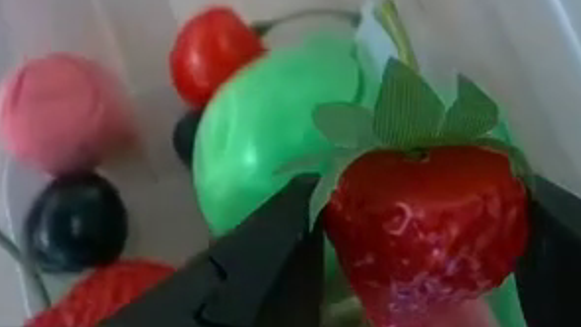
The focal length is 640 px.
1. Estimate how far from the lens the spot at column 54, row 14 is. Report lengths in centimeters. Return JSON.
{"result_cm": 18.2}
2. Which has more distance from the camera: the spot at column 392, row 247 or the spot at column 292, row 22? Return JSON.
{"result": "spot at column 292, row 22"}
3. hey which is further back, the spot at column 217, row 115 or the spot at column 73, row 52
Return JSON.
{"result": "spot at column 73, row 52"}
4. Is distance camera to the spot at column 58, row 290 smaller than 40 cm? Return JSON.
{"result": true}
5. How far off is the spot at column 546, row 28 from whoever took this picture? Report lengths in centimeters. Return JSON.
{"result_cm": 18.0}
